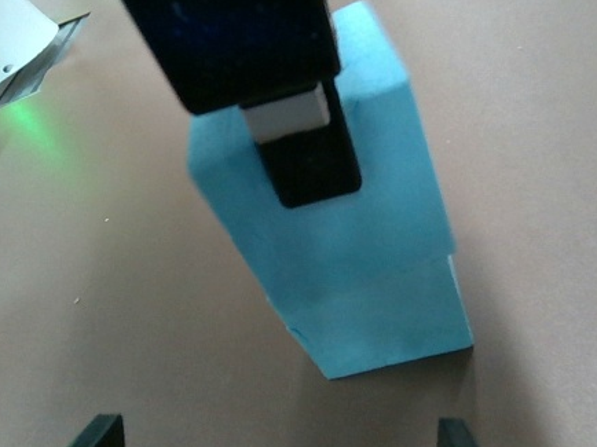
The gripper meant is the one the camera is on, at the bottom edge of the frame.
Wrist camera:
Report the blue block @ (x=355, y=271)'s offset above or below the gripper's aim line in the tool frame. Answer in a sentence.
=> In the wrist view, the vertical jog that puts the tool tip in line with the blue block is 4.7 centimetres up.
Figure out whether the blue block lies left or right of the hand. Answer in a sentence.
=> With respect to the fingers, the blue block is located on the right.
How far must I push the gripper forward so the fingertips line up with the blue block? Answer in a sentence.
=> The remaining forward travel before the fingers are even with the blue block is 1.4 centimetres.
